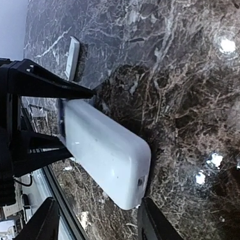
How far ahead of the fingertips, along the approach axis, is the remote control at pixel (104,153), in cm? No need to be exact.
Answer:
About 5 centimeters.
